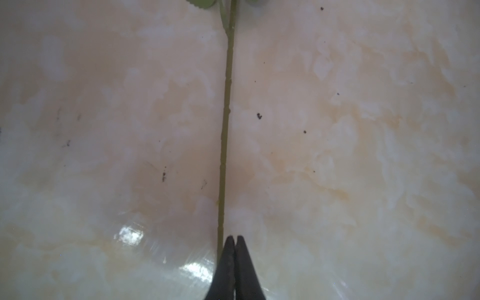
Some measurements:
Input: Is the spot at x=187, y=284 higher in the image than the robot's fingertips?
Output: No.
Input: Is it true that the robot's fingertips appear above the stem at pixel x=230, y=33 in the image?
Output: No.
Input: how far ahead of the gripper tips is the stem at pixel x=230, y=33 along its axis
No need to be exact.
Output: 8 cm.
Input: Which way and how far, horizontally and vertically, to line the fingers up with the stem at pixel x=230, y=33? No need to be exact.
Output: Left 0 cm, then up 10 cm.
